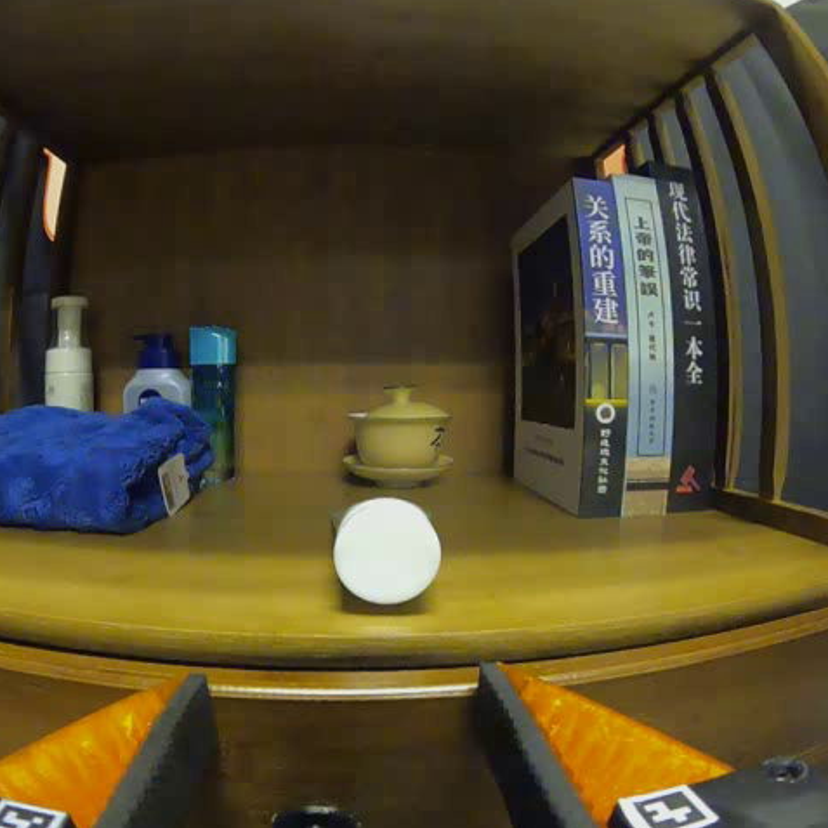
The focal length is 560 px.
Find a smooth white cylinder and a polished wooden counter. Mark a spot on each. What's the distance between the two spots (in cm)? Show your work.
Smooth white cylinder: pixel (387, 552), depth ≈ 18.9 cm
Polished wooden counter: pixel (606, 592), depth ≈ 19.9 cm
Difference across the image ≈ 9.4 cm
Depth difference = 19.9 - 18.9 = 1.0 cm
Distance = sqrt(difference across the image^2 + depth difference^2) = sqrt(9.4^2 + 1.0^2) = 9.5 cm
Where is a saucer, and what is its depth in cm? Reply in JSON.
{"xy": [398, 476], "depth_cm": 44.5}
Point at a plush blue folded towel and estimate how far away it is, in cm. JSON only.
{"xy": [52, 466], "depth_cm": 28.4}
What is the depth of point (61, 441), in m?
0.30
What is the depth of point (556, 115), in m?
0.40
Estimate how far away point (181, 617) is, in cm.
18.3
